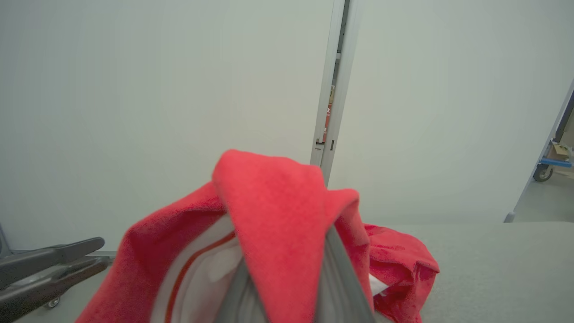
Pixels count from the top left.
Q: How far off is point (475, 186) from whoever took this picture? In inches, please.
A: That's 34.2 in.
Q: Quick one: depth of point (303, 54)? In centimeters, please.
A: 61.3 cm, roughly.
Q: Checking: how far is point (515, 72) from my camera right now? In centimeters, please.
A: Estimated at 72.9 cm.
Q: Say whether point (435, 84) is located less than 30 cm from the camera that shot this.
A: Nope
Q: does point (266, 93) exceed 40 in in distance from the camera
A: Nope
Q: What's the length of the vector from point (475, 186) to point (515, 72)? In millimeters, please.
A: It comes to 436 mm.
